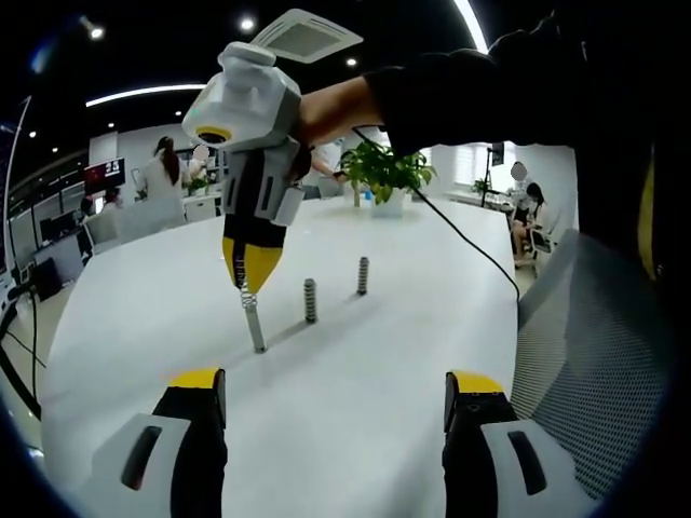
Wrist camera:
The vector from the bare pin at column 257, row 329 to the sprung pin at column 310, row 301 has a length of 7.6 centimeters.
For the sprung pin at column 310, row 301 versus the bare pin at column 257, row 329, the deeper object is the sprung pin.
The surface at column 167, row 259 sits 48.2 centimeters from the camera.
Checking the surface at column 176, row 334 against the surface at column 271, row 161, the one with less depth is the surface at column 271, row 161.
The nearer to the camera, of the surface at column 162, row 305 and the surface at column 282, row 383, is the surface at column 282, row 383.
